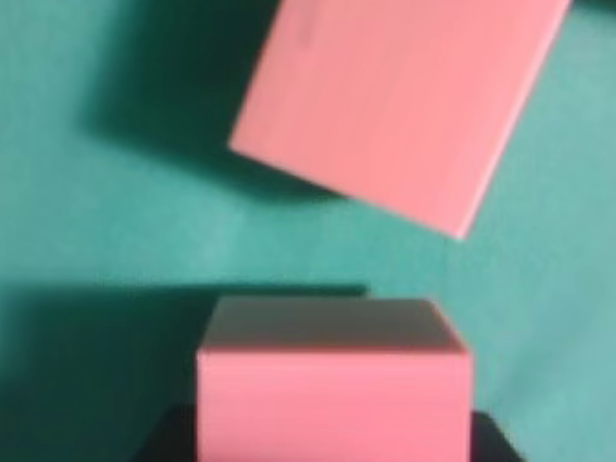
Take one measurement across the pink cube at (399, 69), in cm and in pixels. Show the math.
Physical size ≈ 3.0 cm
Edges: (277, 19), (517, 118)
Size in the image = √((517 − 277)² + (118 − 19)²) = 260 px
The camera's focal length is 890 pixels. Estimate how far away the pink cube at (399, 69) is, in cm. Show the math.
Depth = focal length × physical size / size in the image = 890 × 3.0 / 260 = 10.3 cm
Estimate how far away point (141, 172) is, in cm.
13.4
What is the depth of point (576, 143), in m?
0.134
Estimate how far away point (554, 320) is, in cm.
13.9
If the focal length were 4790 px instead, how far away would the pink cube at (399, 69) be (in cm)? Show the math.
Depth = focal length × physical size / size in the image = 4790 × 3.0 / 260 = 55.3 cm
